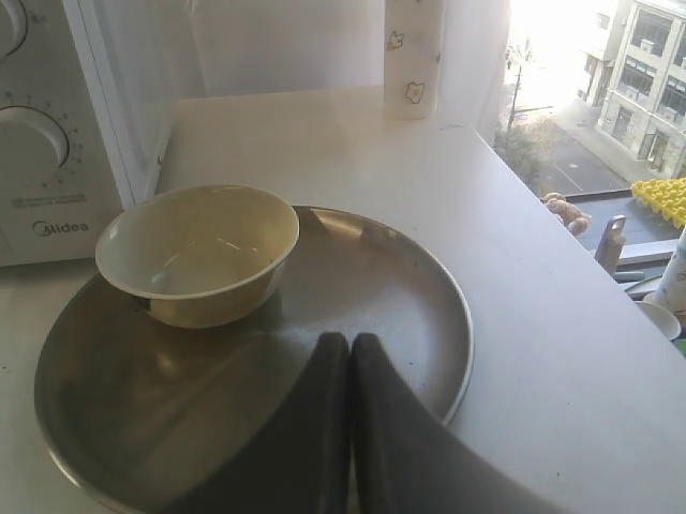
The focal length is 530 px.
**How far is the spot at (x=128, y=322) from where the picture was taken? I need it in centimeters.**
35.1 cm.

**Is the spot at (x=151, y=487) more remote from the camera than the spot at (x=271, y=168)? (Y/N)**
N

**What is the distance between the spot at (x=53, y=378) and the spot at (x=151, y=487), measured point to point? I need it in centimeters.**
~9.9 cm

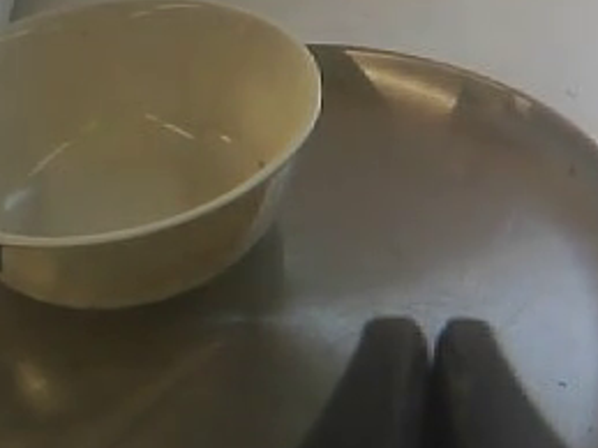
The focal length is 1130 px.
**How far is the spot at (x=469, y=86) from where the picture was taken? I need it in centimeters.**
41.8 cm.

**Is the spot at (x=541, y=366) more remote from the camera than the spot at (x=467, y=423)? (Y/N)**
Y

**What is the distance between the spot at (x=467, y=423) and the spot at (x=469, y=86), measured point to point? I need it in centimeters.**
~33.5 cm

